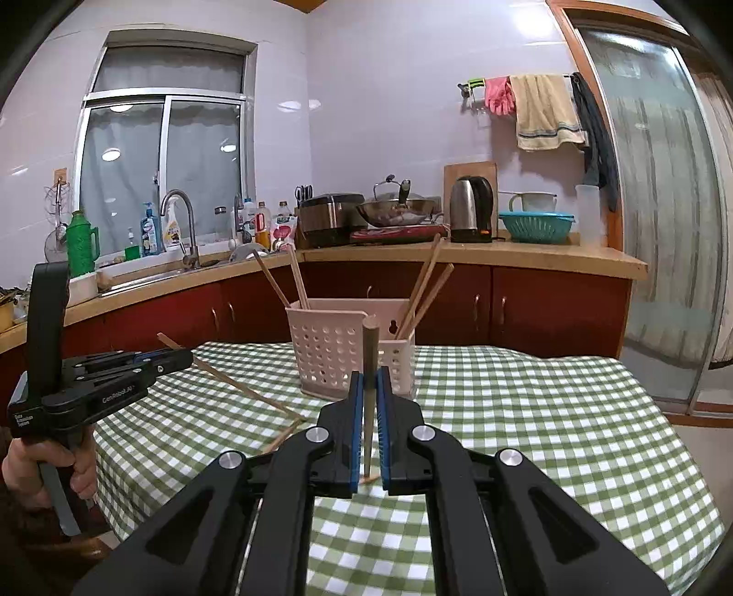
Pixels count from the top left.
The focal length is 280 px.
The depth gap between the surface at (397, 322) and the farther surface at (258, 198) is 107.3 centimeters.
Along the camera's viewing axis, the surface at (174, 311) is 71.3 centimeters out.
From the viewpoint of this photo, the surface at (581, 166) is 79.0 centimeters away.
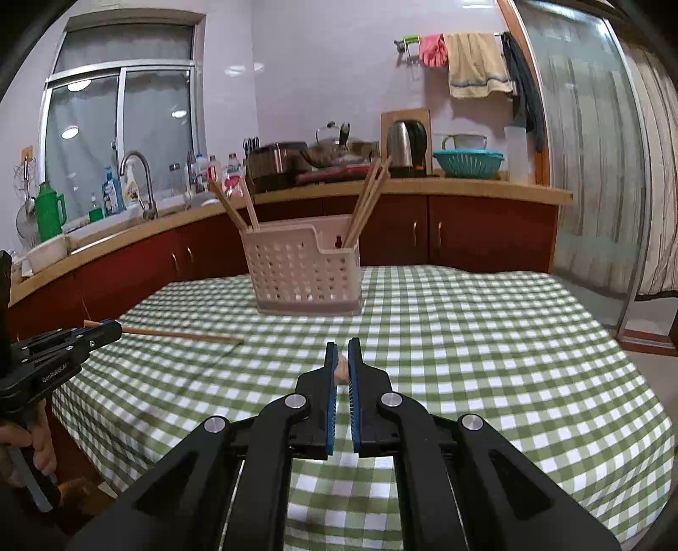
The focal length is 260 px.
The depth gap between the surface at (279, 278) and the farther surface at (139, 215) is 62.4 centimeters.
Along the camera's viewing axis, the surface at (177, 140) is 127.2 centimeters out.
From the viewpoint of this photo, the surface at (376, 348) is 32.5 centimeters away.
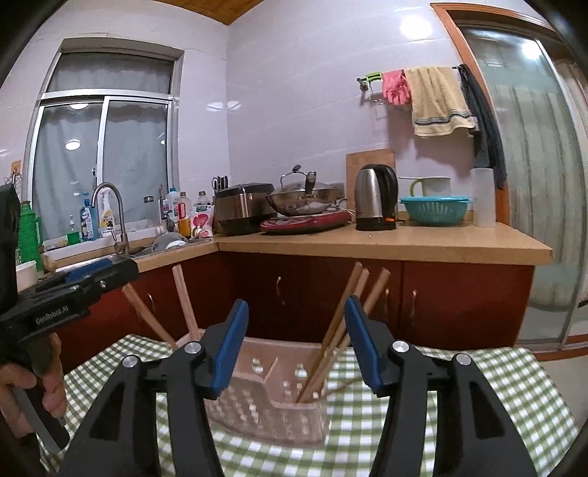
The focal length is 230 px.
The depth gap between the surface at (351, 382) and the farther surface at (198, 188) is 110.3 centimeters.
Along the camera's viewing axis, the surface at (399, 318) is 54.5 centimeters out.
From the viewpoint of this photo, the surface at (377, 208) is 72.2 centimeters away.
